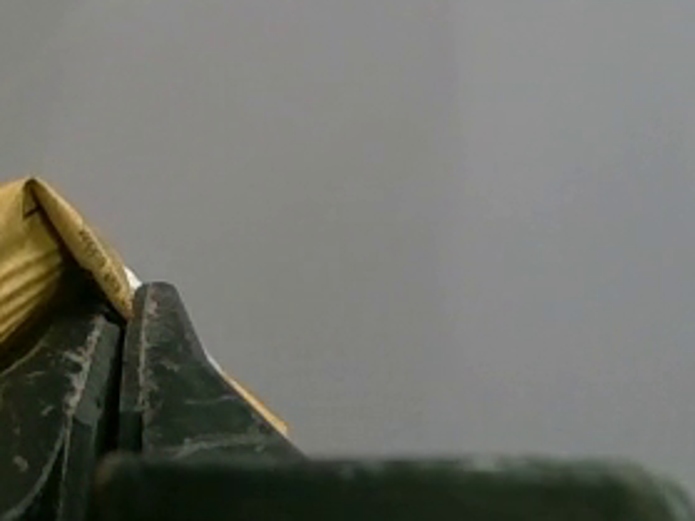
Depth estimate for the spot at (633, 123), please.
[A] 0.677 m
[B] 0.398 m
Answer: A
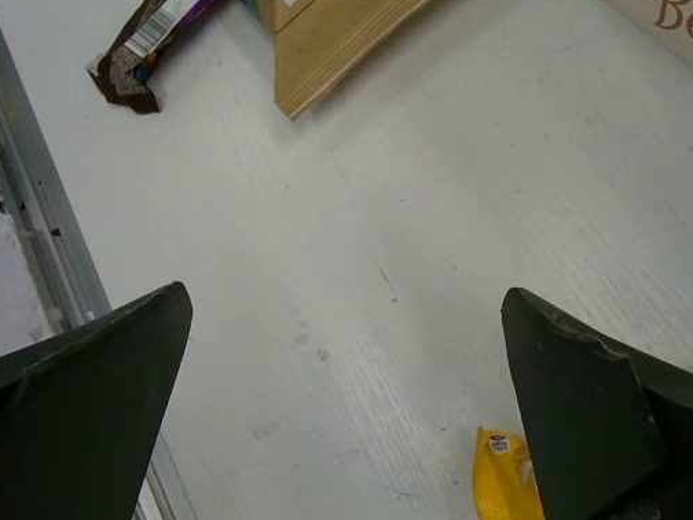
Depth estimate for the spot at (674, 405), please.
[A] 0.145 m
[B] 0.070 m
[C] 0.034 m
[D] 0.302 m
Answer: B
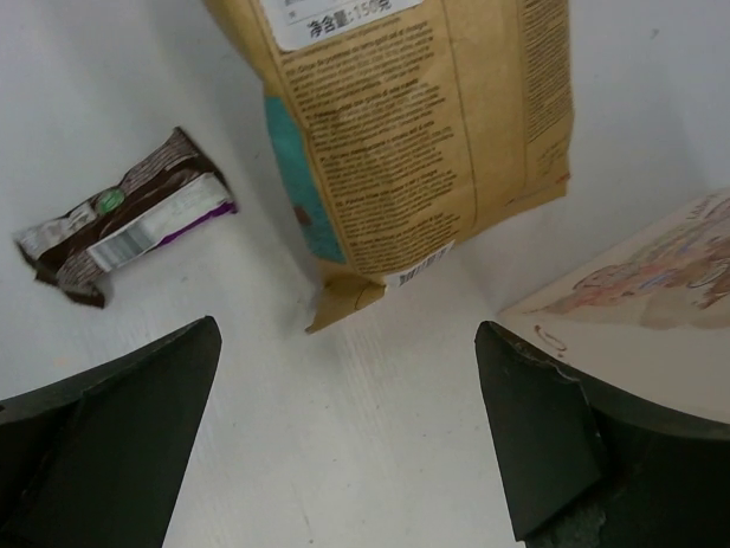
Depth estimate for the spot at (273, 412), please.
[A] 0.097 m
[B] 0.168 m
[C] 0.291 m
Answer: C
